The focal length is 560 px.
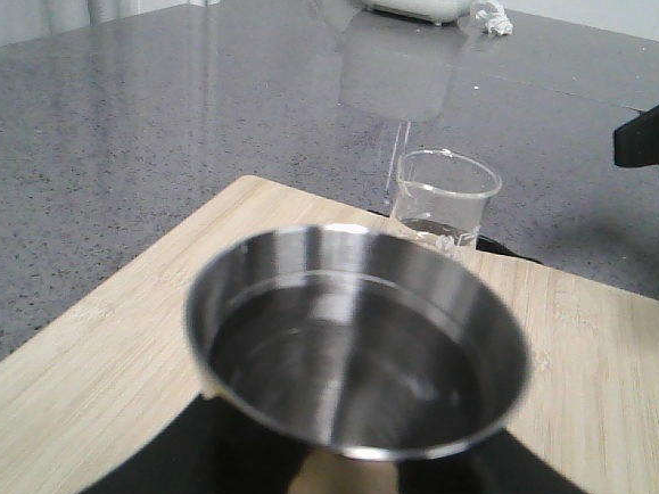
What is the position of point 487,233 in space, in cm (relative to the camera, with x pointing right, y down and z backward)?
(10.7, -0.9, -37.9)

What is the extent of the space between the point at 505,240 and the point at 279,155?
0.591 ft

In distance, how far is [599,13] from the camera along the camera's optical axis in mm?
1149

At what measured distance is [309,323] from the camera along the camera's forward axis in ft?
0.333

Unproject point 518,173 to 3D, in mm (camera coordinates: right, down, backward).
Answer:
(160, -62, -473)

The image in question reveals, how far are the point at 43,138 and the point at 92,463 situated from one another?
0.289 meters

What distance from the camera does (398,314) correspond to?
0.333 feet

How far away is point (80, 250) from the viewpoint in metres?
0.298

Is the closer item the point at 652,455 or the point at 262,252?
the point at 262,252

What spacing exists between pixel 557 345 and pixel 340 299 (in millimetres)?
196

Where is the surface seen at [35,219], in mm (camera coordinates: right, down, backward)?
(-163, -16, -316)

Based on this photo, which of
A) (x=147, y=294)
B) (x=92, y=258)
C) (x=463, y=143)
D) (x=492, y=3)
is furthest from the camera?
(x=492, y=3)

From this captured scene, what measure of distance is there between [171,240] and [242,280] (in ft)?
0.677

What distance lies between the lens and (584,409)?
9.21 inches

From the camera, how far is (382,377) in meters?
0.101

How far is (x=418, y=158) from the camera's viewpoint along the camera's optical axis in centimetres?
27.8

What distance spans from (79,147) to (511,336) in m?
0.379

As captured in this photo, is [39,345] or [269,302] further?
[39,345]

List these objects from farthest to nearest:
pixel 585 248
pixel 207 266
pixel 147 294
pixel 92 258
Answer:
pixel 585 248 > pixel 92 258 > pixel 147 294 > pixel 207 266

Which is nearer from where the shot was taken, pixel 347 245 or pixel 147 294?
pixel 347 245

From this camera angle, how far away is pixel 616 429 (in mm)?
227

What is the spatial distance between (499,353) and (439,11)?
939 millimetres

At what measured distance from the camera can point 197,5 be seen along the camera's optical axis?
0.810 meters
